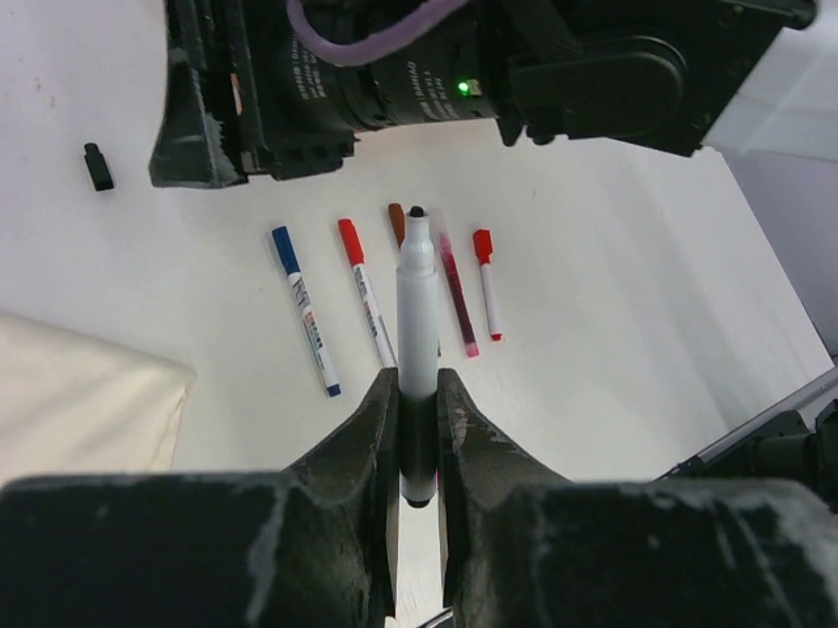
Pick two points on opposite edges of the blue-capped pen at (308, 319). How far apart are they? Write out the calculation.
Real size ≈ 13.6 cm
Opposite edges: (279, 229), (334, 396)
Apparent size = √((334 - 279)² + (396 - 229)²) = 176 px
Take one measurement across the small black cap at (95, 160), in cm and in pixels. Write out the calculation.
Real size ≈ 3.7 cm
Opposite edges: (89, 143), (105, 190)
Apparent size = √((105 - 89)² + (190 - 143)²) = 50 px
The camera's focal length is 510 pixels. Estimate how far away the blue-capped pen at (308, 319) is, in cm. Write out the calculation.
Depth = focal length · real size / apparent size = 510 · 13.6 / 176 = 39.4 cm
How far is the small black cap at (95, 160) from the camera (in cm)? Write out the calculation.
Depth = focal length · real size / apparent size = 510 · 3.7 / 50 = 37.7 cm
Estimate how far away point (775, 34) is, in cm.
14.8
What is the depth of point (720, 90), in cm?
16.5
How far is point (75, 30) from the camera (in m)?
0.394
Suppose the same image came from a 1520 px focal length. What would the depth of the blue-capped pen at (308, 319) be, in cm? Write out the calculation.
Depth = focal length · real size / apparent size = 1520 · 13.6 / 176 = 117.5 cm
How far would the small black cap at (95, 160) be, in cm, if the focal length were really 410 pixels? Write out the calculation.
Depth = focal length · real size / apparent size = 410 · 3.7 / 50 = 30.3 cm
